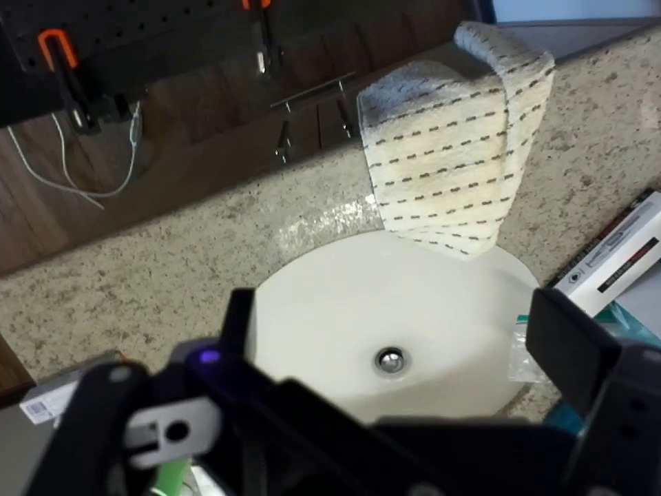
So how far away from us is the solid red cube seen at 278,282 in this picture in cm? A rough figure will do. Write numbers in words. No solid red cube in this image.
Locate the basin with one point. 333,297
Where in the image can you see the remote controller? No remote controller in this image.
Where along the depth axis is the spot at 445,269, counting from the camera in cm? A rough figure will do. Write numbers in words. Sixty-nine centimetres.
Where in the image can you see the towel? 443,151
